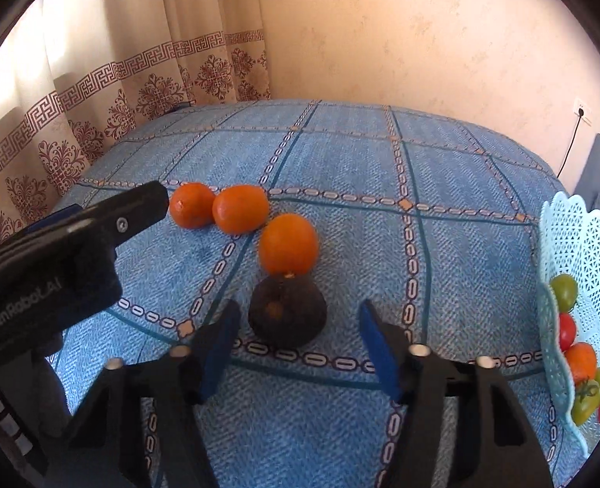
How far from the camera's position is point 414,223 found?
0.17 metres

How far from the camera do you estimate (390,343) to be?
8.0cm

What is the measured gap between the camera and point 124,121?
347 mm

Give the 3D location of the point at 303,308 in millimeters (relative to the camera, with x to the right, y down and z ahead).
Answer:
(1, 30, 109)

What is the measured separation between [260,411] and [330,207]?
0.15 meters

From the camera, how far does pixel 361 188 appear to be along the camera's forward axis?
195 mm

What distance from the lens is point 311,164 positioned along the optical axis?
0.22m

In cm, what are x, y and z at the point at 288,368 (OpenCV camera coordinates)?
(-0.6, 6.4, 11.2)

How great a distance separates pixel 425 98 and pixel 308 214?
92.5 cm

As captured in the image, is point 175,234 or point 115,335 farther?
point 175,234

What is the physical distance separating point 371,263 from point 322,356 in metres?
0.07

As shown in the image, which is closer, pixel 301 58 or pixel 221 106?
pixel 221 106

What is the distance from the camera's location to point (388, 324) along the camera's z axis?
91 mm

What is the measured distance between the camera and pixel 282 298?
4.40 inches

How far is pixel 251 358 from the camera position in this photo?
11.5cm

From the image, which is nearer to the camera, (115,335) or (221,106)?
(115,335)

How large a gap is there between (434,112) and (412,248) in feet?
3.07

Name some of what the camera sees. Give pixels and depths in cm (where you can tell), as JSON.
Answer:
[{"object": "blue chequered tablecloth", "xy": [436, 262], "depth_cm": 14.3}, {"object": "pale blue lattice plastic basket", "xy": [572, 238]}]
